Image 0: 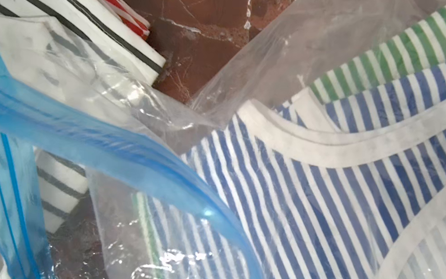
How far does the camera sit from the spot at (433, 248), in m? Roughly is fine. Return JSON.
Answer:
{"result_m": 0.16}
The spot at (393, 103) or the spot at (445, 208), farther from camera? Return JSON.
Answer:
{"result": "spot at (393, 103)"}
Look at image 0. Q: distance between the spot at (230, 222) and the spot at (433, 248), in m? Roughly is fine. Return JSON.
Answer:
{"result_m": 0.13}
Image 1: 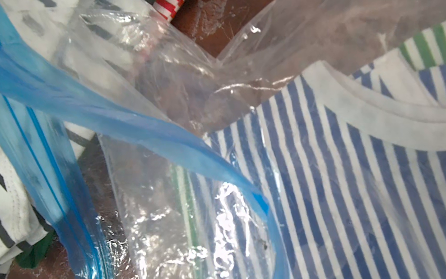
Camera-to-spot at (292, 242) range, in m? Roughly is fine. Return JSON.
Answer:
{"result_m": 0.18}
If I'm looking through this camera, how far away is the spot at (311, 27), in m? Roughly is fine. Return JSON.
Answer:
{"result_m": 0.20}
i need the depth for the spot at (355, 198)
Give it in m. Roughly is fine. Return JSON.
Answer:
{"result_m": 0.16}
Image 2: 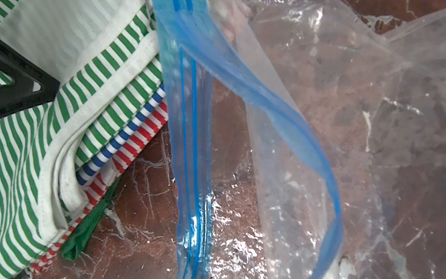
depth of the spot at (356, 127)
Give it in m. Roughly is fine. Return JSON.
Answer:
{"result_m": 0.20}
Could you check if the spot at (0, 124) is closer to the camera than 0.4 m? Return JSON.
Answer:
{"result": true}
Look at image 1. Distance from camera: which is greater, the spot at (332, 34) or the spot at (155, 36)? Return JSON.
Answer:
{"result": "spot at (155, 36)"}
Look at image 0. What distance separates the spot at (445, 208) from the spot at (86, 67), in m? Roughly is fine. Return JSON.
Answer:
{"result_m": 0.28}
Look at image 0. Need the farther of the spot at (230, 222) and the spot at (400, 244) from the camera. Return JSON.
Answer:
{"result": "spot at (230, 222)"}
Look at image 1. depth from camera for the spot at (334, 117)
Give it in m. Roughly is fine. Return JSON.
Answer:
{"result_m": 0.18}
